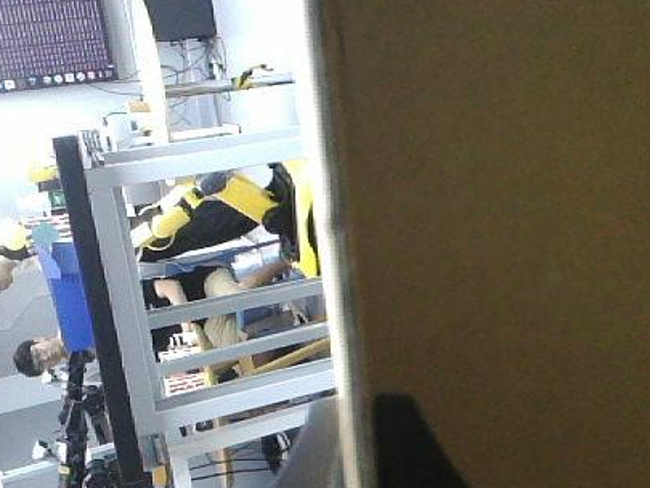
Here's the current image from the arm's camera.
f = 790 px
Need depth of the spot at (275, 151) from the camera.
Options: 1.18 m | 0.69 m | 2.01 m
2.01 m
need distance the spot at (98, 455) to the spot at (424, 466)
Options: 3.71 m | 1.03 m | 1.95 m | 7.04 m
1.95 m
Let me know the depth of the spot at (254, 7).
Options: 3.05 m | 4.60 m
4.60 m
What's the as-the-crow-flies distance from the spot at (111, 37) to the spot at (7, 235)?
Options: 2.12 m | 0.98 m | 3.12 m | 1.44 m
2.12 m
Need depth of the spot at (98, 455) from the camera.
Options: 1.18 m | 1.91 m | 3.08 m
1.91 m
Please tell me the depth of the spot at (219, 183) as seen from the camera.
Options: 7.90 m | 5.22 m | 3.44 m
3.44 m
